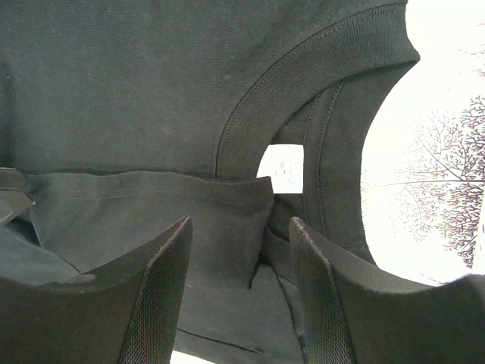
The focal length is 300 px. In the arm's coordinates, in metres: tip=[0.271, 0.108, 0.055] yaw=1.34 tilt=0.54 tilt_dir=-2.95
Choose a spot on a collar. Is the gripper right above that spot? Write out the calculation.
Collar: pixel (303, 83)
Where the gripper would land: (255, 194)
Gap right in the picture ≈ 0.024 m
Gap up in the picture ≈ 0.064 m
Picture right, in the arm's axes = (cos(yaw), sin(yaw)) = (cos(1.34), sin(1.34)) = (0.229, 0.973)
Picture up, in the arm's axes = (-sin(yaw), cos(yaw)) = (-0.973, 0.229)
Move = gap right × picture right + gap up × picture up = 0.024 × (0.229, 0.973) + 0.064 × (-0.973, 0.229) = (-0.057, 0.038) m
Goal = tip + move = (0.271, 0.108) + (-0.057, 0.038) = (0.214, 0.146) m
Distance to move = √((-0.057)² + 0.038²) = 0.069 m
Lined up (within 0.02 m)? 0.069 ≥ 0.02, so no
